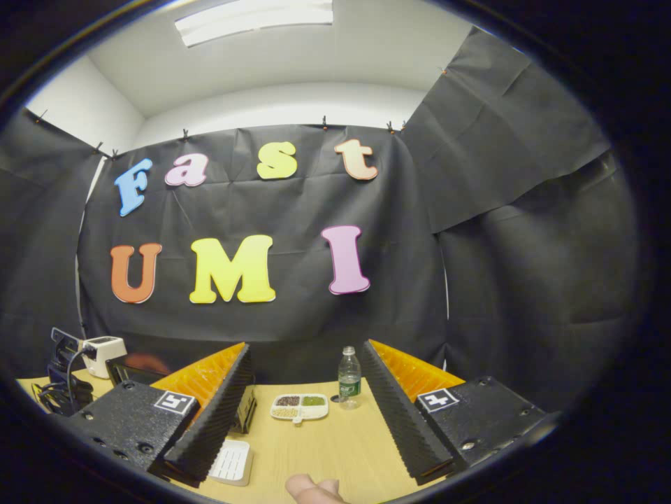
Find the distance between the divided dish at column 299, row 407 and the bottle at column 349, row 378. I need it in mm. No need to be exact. 182
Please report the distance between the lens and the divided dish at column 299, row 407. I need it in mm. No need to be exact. 490
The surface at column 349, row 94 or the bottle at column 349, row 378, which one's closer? bottle at column 349, row 378
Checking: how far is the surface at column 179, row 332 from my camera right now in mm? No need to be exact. 697
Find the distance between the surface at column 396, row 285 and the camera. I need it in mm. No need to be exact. 933
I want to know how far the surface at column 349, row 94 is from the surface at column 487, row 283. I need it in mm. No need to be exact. 2101
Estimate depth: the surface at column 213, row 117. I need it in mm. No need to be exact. 1433
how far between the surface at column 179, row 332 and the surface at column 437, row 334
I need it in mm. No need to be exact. 1109
